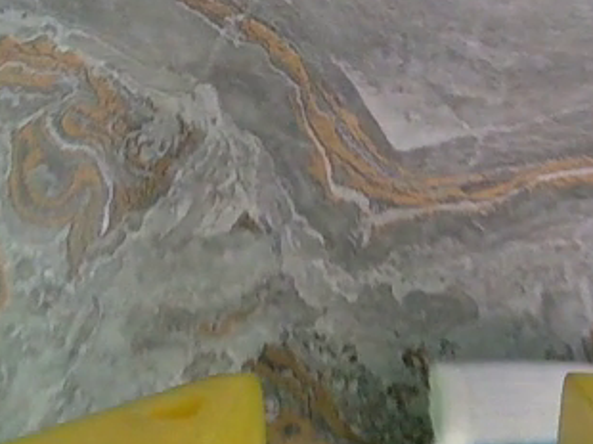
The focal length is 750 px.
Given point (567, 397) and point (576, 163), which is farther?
point (576, 163)

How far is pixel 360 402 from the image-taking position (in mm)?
147

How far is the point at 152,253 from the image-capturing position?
0.460ft

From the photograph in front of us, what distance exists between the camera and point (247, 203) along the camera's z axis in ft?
0.463

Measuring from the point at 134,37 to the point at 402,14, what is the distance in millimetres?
50

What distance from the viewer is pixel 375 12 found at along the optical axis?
14.0cm

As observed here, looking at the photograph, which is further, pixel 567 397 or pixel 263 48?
pixel 263 48

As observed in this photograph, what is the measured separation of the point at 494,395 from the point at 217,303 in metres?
0.052

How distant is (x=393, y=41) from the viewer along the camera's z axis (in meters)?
0.141

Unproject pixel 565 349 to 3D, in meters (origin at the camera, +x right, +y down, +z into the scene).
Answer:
(0.055, 0.026, 0.151)

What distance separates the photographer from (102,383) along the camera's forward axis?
0.465 ft

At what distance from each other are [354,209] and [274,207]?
0.015 metres

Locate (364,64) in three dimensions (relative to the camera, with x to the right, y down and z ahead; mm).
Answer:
(13, -30, 141)

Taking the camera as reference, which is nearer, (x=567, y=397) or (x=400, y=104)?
(x=567, y=397)

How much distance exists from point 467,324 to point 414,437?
0.024 metres

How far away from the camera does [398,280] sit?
0.145m

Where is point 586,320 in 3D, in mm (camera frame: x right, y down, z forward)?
(59, 20, 150)

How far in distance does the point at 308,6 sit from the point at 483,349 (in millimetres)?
75

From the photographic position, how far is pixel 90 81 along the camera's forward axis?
136 millimetres

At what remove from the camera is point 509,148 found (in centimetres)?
14.5
